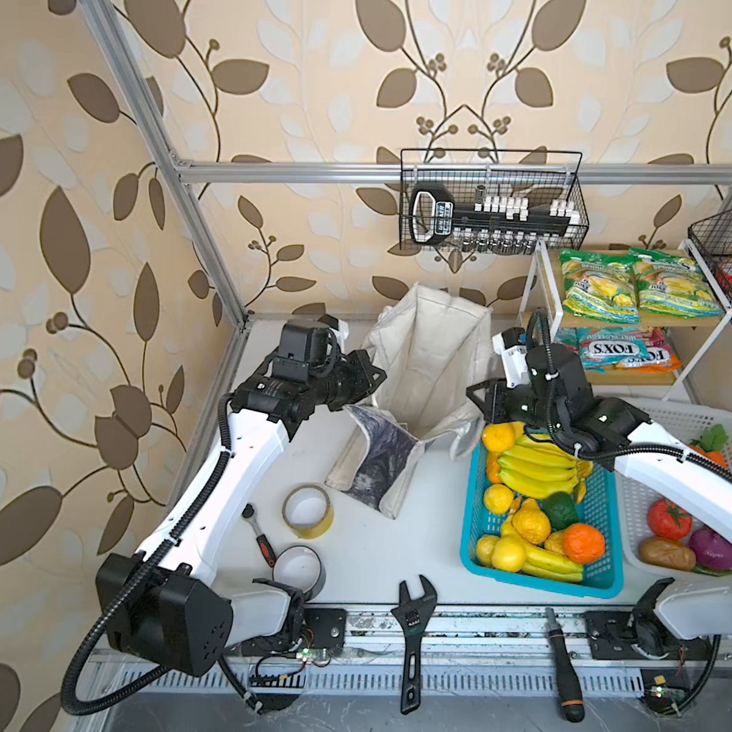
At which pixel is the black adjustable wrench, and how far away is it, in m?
(410, 612), 0.768 m
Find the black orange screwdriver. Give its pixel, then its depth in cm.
(571, 690), 68.7 cm
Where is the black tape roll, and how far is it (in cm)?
(307, 597), 79.5 cm
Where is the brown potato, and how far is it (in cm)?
(662, 551), 78.7 cm
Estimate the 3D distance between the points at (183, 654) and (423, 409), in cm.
66.1
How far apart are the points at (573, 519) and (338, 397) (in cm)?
48.9
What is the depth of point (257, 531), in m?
0.863
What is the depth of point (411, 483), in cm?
92.0
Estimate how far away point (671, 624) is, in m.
0.624
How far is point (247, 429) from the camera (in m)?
0.503
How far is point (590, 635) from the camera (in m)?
0.749
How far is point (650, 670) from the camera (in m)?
0.728
